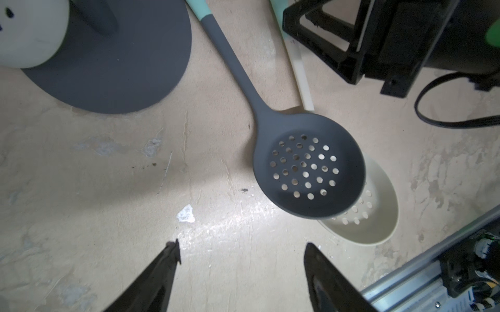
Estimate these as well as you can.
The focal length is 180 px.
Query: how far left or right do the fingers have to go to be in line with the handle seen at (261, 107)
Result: My estimate is 2.0cm right.
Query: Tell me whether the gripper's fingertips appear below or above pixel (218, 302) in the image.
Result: The gripper's fingertips appear above pixel (218, 302) in the image.
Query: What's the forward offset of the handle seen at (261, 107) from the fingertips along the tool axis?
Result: 12.0cm.
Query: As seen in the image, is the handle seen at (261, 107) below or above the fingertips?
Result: The handle seen at (261, 107) appears above the fingertips in the image.
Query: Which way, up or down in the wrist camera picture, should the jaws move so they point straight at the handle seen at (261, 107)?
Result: Looks like up.
